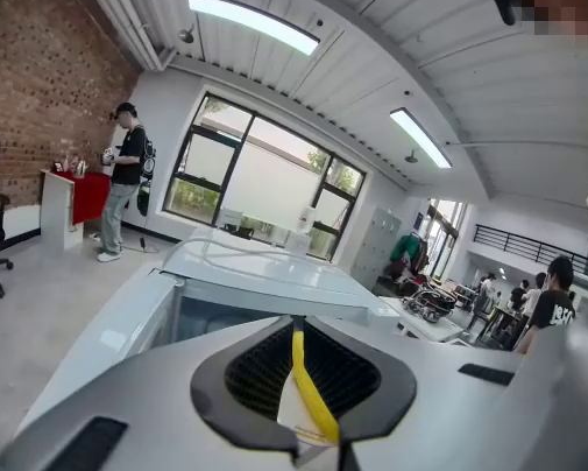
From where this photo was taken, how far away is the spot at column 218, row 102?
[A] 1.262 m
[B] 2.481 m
B
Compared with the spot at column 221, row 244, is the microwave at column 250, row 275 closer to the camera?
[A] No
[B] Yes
B
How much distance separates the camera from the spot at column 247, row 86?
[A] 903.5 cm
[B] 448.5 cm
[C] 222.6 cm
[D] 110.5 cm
C
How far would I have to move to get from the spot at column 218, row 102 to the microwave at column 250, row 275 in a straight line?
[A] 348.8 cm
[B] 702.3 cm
A
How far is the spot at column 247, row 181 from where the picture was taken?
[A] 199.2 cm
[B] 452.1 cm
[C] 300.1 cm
C
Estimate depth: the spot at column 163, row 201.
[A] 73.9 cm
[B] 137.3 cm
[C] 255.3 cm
C
